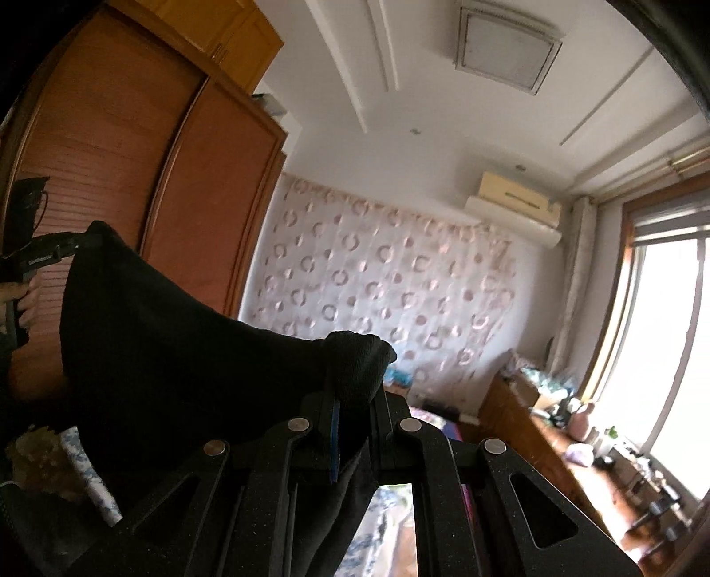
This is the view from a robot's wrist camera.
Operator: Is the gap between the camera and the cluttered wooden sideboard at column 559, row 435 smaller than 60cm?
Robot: No.
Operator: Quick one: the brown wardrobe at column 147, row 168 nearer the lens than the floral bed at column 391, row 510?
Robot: No.
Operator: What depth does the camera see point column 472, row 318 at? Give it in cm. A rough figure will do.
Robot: Its depth is about 216cm.
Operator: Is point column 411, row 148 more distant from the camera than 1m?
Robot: Yes.
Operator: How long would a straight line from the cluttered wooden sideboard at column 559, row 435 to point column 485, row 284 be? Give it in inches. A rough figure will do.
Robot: About 54in, straight-line.
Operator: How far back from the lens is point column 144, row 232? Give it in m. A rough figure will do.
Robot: Its depth is about 0.82m.
